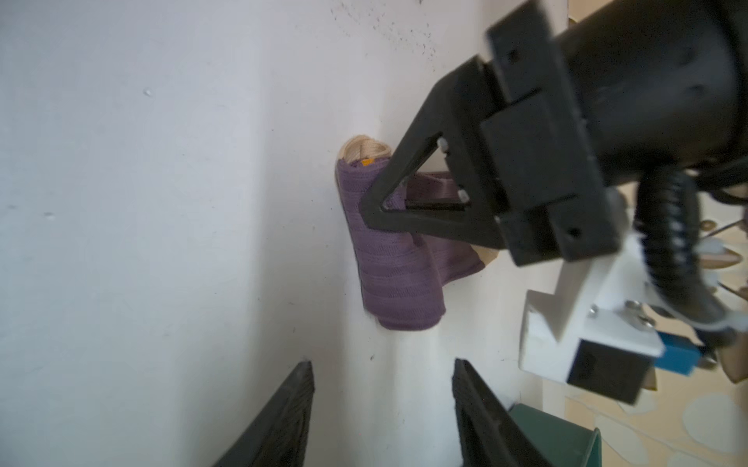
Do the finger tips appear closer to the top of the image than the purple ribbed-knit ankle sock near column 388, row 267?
no
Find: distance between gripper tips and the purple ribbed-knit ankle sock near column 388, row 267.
~2.6 in
